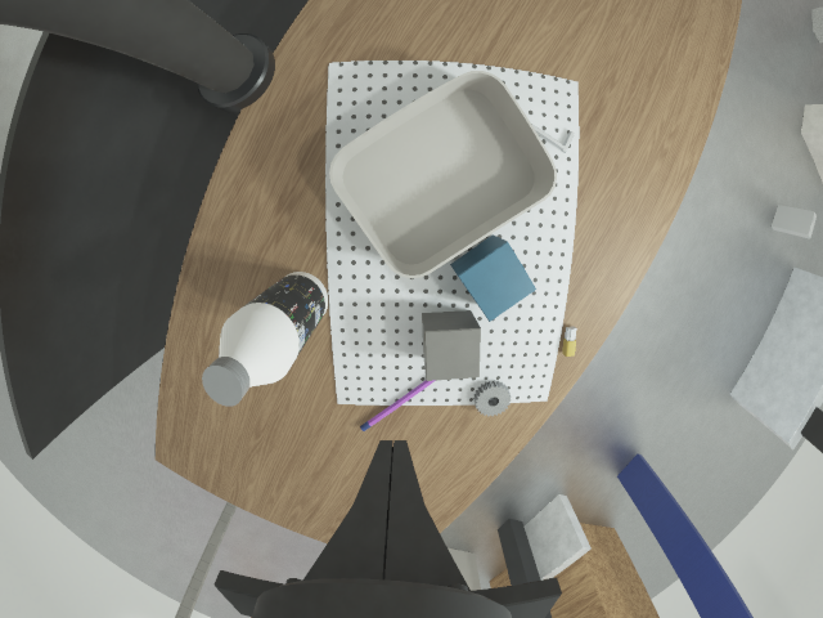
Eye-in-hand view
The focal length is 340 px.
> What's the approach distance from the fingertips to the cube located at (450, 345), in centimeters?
Still 19.0 cm.
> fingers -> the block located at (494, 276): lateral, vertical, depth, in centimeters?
8.3 cm to the right, 3.2 cm up and 18.9 cm forward, gripper frame.
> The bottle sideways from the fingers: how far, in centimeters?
Something like 9.5 cm to the left.
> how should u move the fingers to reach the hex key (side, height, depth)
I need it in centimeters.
Approximately 15.8 cm to the right, 16.9 cm up and 23.7 cm forward.
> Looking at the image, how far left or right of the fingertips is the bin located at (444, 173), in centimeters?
4.0 cm to the right or so.
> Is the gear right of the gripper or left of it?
It's right for the gear.
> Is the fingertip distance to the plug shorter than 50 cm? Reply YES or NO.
YES
